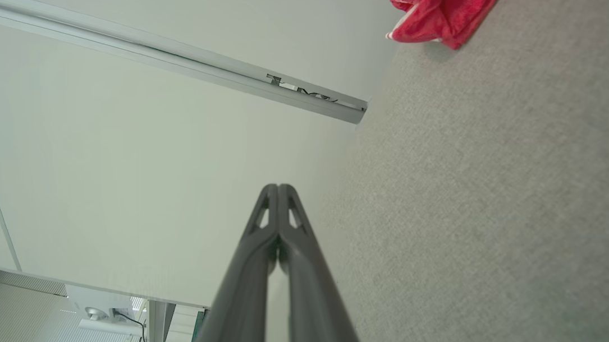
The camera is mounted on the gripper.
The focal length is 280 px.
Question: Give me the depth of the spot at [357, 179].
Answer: About 14.1 inches

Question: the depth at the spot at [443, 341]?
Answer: About 7.2 inches

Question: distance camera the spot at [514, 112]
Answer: About 6.9 inches

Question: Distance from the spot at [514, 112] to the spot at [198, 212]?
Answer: About 33.6 inches

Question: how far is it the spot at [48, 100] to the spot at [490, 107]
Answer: About 35.6 inches

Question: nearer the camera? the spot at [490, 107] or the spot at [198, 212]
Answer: The spot at [490, 107]

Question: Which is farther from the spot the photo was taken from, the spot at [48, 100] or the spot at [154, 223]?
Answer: The spot at [154, 223]

